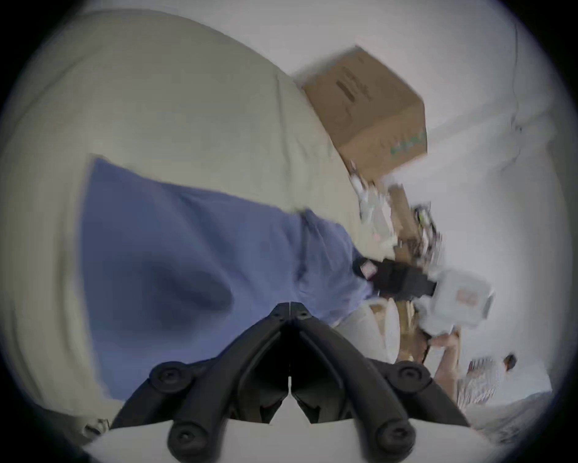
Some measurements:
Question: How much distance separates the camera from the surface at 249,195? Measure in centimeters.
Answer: 22.6 cm

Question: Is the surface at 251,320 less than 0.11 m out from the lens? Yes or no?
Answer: No

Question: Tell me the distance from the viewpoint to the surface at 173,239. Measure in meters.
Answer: 0.129 m

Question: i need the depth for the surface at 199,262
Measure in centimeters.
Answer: 14.1 cm

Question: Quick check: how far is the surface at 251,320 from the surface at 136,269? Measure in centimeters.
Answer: 12.2 cm

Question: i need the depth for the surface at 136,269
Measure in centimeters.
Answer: 9.8 cm

